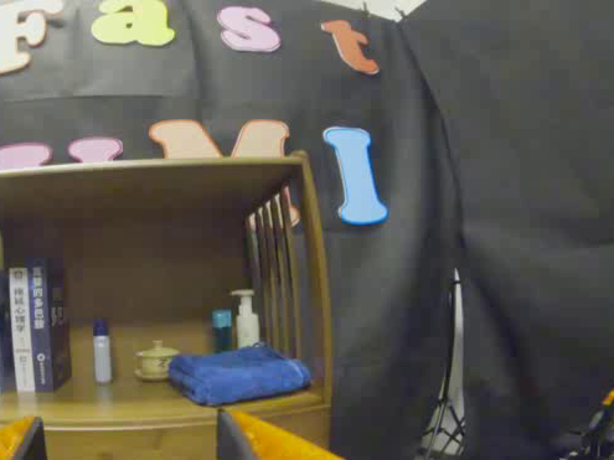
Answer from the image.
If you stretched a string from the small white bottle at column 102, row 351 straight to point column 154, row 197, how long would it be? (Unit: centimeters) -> It's about 34.3 cm.
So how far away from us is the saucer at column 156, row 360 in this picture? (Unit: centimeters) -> Close to 66.7 cm.
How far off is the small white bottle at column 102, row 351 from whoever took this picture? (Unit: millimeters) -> 642 mm or so.
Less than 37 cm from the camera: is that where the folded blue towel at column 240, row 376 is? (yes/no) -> No.
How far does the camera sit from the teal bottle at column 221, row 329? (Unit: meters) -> 0.772 m.
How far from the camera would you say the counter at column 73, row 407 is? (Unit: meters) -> Estimated at 0.455 m.
